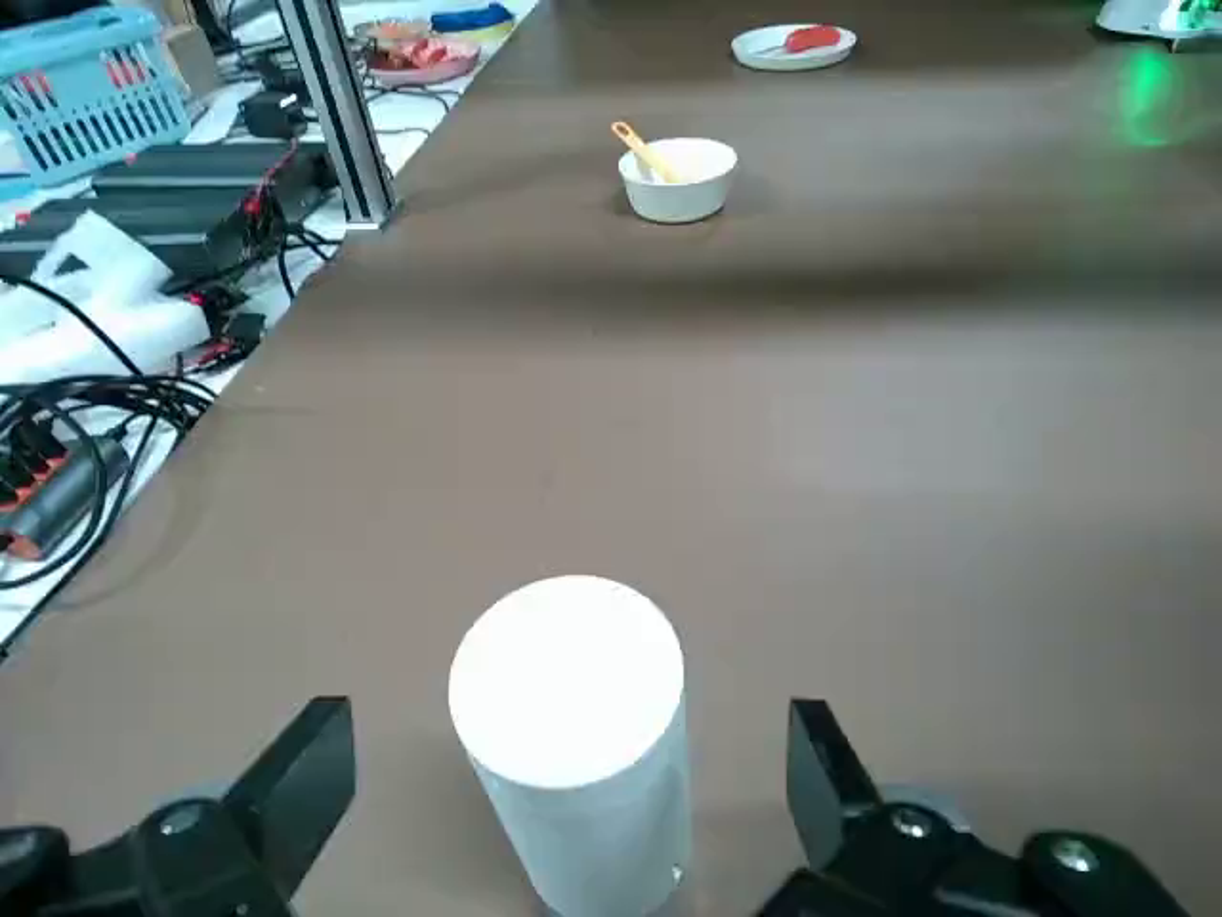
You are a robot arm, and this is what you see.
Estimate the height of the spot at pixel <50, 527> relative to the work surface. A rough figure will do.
Approx. 15 millimetres.
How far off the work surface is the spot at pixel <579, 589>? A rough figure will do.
Approx. 179 millimetres.
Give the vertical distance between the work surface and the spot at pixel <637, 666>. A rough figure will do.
Approx. 180 millimetres.
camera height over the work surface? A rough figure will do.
Approx. 343 millimetres.
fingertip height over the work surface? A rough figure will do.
Approx. 200 millimetres.
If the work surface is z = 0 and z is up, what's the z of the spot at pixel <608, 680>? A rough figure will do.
Approx. 180 millimetres.
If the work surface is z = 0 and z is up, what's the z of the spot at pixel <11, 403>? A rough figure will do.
Approx. 69 millimetres.
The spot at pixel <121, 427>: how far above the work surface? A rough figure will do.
Approx. 16 millimetres.
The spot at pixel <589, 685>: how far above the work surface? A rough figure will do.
Approx. 180 millimetres.
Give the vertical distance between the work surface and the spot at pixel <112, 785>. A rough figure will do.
Approx. 0 millimetres.
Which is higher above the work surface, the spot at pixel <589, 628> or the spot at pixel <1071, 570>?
The spot at pixel <589, 628>.
